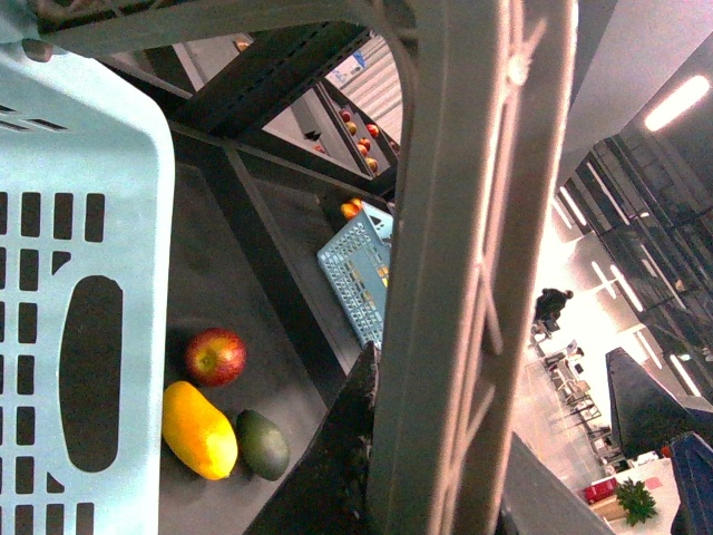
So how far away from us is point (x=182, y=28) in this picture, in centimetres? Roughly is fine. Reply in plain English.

As far as I can tell, point (x=182, y=28) is 9 cm from the camera.

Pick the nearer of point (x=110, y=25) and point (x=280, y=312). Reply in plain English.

Of point (x=110, y=25) and point (x=280, y=312), the shallower in depth is point (x=110, y=25).

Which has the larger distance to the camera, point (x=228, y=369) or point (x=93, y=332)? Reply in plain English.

Between point (x=228, y=369) and point (x=93, y=332), the one lying at greater depth is point (x=228, y=369).

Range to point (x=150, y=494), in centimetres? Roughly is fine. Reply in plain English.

The distance from the camera to point (x=150, y=494) is 24 cm.

